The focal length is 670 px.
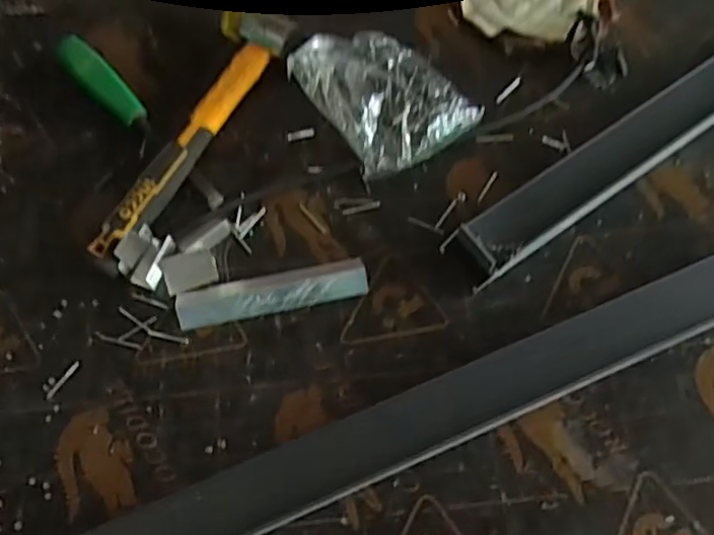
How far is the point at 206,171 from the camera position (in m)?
0.60

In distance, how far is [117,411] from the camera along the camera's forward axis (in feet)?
1.71

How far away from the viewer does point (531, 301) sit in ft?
1.84

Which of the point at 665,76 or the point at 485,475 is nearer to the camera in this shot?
the point at 485,475

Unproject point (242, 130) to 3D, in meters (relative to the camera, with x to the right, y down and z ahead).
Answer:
(-0.107, -0.129, 0.625)

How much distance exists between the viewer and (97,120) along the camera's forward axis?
63.4 centimetres

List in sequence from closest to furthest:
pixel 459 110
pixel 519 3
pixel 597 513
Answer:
pixel 597 513, pixel 459 110, pixel 519 3

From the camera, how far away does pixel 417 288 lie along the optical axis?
0.56 m

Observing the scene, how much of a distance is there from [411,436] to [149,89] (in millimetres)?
424

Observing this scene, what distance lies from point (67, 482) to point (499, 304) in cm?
36.8

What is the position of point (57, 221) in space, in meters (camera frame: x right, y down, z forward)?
(-0.270, -0.042, 0.594)

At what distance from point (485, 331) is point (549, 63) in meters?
0.28

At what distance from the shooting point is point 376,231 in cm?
58.6

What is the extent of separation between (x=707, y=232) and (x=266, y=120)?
408 mm

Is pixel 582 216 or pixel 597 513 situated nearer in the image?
pixel 597 513

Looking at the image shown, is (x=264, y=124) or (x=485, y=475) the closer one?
(x=485, y=475)

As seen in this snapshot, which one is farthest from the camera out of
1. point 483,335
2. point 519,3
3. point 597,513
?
point 519,3

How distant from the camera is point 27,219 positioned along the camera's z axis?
23.30 inches

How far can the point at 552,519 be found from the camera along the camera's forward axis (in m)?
0.49

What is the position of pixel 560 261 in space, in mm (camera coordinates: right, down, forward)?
(175, -5, 577)

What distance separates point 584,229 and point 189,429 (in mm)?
375

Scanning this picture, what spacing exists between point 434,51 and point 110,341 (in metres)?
0.41

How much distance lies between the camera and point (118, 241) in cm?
54.5
